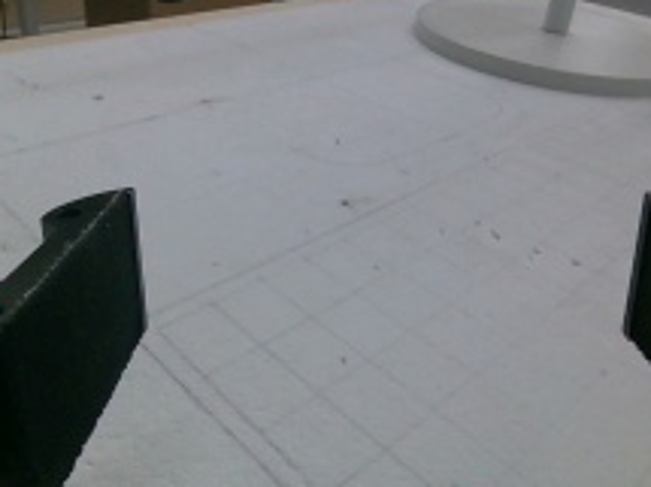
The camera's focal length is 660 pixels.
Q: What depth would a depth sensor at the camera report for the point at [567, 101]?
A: The depth is 0.406 m.
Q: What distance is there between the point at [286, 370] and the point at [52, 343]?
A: The distance is about 0.113 m.
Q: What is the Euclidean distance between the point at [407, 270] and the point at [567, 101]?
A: Around 0.234 m, point to point.
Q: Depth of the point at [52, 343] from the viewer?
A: 0.076 m from the camera.
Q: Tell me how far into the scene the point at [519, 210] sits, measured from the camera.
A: 0.279 m or so.
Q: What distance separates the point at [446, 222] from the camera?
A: Somewhere near 0.265 m.
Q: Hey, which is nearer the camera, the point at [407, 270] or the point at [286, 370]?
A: The nearer one is the point at [286, 370].
